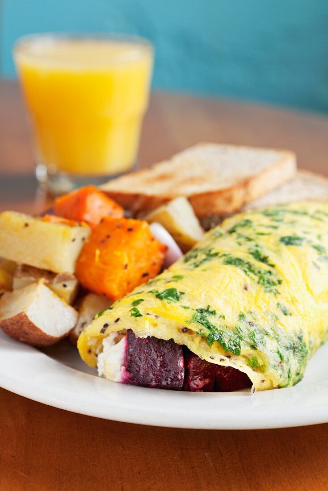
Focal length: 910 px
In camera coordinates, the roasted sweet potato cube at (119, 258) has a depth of 37.1 cm.
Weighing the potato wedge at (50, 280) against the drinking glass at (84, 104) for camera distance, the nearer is the potato wedge.
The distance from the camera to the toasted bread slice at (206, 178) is 52.0 cm.
